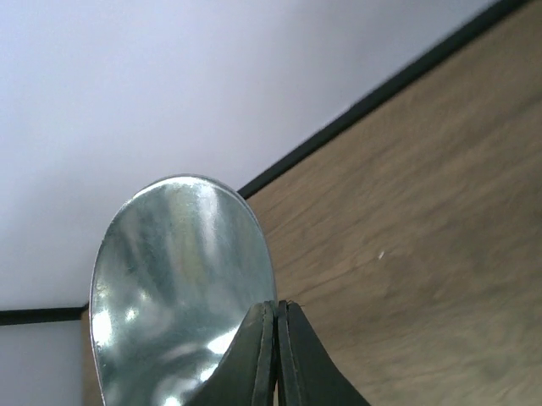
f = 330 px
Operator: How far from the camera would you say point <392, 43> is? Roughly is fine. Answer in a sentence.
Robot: From the viewpoint of this photo, point <392, 43> is 0.38 m away.
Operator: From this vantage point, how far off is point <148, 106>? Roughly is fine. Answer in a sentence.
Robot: As far as I can tell, point <148, 106> is 0.36 m from the camera.
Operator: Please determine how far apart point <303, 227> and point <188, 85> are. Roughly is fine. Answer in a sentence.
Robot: The actual distance between point <303, 227> and point <188, 85> is close to 0.23 m.
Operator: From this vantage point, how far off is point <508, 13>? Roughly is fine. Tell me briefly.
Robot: Looking through the camera, point <508, 13> is about 0.33 m away.
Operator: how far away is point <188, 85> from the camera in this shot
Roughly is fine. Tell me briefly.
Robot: The depth of point <188, 85> is 0.36 m.
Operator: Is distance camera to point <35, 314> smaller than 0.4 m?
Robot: no
